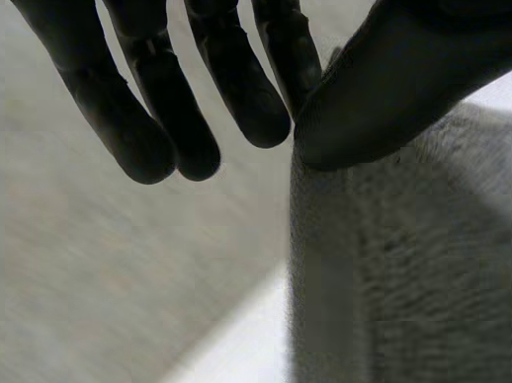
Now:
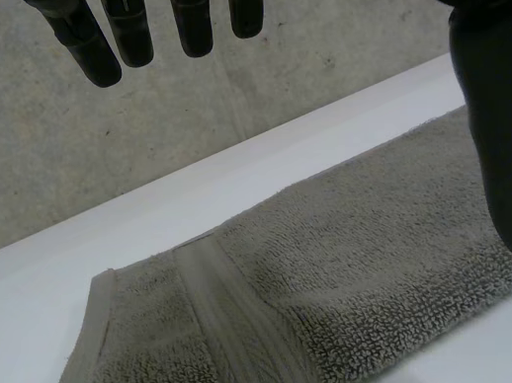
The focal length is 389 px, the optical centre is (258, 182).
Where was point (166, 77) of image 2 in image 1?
[236, 179]
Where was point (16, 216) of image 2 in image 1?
[134, 377]
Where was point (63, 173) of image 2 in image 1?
[166, 316]
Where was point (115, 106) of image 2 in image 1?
[194, 229]
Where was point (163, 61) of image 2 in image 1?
[228, 164]
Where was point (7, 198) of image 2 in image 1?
[120, 362]
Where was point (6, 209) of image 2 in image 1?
[122, 373]
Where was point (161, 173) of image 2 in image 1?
[262, 280]
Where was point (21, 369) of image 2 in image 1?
out of view
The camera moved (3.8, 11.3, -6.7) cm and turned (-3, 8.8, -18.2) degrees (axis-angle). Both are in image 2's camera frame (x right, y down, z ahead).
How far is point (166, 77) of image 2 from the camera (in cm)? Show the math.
Same point in image 1: (236, 179)
Lens distortion: small
Without the rotation = (236, 179) rotated by (3, -8.8, 18.2) degrees = (181, 142)
Parallax in y = 142 - 77 = 65 px
Pixels from centre = 142 - 182 = -40 px
Depth = (focal length * move down - pixels from centre * move ahead) / parallax = (389 * 11.3 - (-40) * (-6.7)) / 65 = (4395.7 - 268) / 65 = 4127.7 / 65 = 63.5 cm
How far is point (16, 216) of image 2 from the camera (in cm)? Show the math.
Same point in image 1: (134, 377)
Lens distortion: small
Without the rotation = (134, 377) rotated by (3, -8.8, 18.2) degrees = (13, 306)
Parallax in y = 306 - 216 = 90 px
Pixels from centre = 306 - 182 = 124 px
Depth = (focal length * move down - pixels from centre * move ahead) / parallax = (389 * 11.3 - 124 * (-6.7)) / 90 = (4395.7 - (-830.8)) / 90 = 5226.5 / 90 = 58.1 cm
